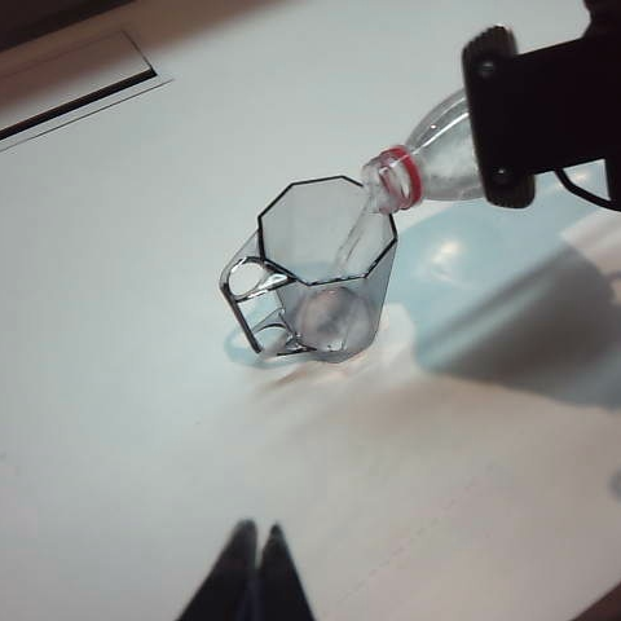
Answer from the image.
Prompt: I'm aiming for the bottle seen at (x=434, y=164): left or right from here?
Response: right

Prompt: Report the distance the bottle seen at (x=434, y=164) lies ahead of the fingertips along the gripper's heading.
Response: 22.5 centimeters

